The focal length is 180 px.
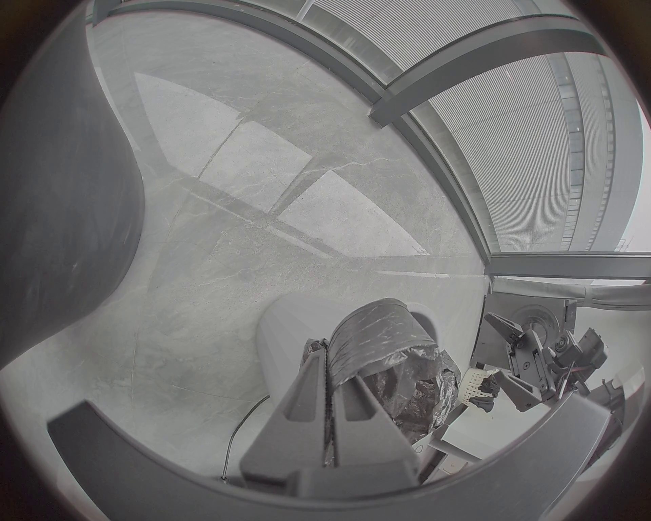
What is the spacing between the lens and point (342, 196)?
1.362 ft

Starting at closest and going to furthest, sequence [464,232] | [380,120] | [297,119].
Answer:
[297,119]
[380,120]
[464,232]

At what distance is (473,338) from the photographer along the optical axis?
107.9cm

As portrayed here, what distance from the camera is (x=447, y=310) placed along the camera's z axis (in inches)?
29.22

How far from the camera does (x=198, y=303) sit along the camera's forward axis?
262mm

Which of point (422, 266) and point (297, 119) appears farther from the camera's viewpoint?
point (422, 266)

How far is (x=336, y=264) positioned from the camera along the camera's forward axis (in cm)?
40.8

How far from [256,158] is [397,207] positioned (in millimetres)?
431

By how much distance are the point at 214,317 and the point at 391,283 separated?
45.9 cm

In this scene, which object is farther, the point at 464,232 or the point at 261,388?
the point at 464,232

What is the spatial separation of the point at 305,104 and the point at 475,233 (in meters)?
1.167

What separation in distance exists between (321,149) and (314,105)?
5.45 inches

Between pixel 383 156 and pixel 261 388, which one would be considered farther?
pixel 383 156

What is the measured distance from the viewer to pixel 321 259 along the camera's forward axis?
388mm

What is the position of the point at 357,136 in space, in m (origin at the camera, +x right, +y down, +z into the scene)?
(0.096, -0.359, 0.441)

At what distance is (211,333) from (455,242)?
41.25 inches

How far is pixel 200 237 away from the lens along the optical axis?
264 mm

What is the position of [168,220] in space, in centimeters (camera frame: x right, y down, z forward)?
(-26.4, -6.7, 23.4)

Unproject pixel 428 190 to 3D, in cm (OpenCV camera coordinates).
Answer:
(42.8, -29.3, 63.6)

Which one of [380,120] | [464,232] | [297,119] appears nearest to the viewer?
[297,119]

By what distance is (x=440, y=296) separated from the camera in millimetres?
688

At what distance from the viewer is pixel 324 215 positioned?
38.9cm

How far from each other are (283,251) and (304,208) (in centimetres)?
10.3
